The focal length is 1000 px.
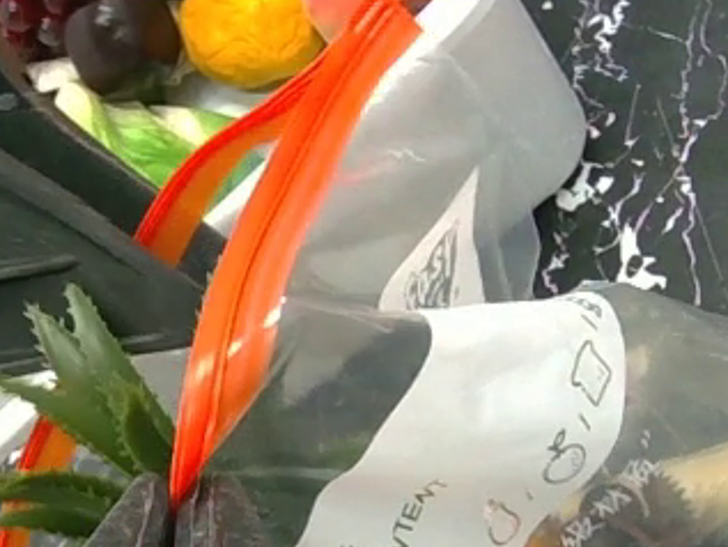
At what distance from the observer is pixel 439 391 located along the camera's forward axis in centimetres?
16.9

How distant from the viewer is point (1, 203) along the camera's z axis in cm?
22.0

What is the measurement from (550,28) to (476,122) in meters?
0.132

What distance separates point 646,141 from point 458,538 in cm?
30.1

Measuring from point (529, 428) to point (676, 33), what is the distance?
31.7 cm

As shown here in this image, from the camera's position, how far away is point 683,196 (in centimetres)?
41.7

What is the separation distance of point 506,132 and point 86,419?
251 millimetres

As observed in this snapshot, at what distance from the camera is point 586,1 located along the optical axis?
481mm

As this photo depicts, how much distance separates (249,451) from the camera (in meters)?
0.145

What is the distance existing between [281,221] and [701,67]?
13.01 inches

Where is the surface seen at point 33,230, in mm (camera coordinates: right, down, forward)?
(-75, -10, 221)

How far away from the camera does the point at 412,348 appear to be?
0.169 meters

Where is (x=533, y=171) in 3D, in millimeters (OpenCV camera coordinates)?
(67, -40, 420)

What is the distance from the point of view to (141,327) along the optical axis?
0.734 ft

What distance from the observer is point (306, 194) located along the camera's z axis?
0.498 ft

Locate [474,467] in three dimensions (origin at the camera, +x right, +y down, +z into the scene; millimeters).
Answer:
(18, 33, 170)

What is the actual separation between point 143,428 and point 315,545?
0.039 meters

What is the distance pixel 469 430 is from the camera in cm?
17.0
